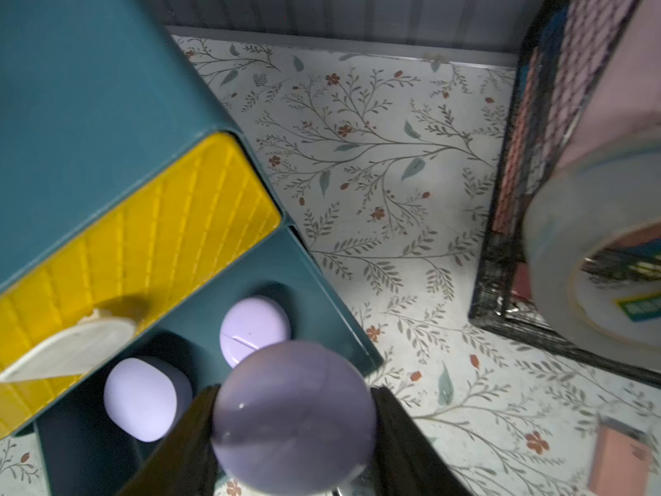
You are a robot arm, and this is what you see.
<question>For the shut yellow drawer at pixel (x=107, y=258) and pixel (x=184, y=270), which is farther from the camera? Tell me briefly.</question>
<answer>Pixel (x=184, y=270) is farther.</answer>
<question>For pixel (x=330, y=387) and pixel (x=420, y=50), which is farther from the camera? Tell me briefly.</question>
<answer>Pixel (x=420, y=50) is farther.</answer>
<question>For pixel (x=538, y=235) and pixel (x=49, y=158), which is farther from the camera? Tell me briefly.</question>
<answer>Pixel (x=538, y=235) is farther.</answer>
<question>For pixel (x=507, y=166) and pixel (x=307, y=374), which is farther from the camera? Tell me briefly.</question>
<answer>Pixel (x=507, y=166) is farther.</answer>
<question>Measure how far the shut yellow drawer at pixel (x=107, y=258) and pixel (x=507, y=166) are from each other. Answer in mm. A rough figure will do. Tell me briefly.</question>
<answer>It's about 332 mm.</answer>
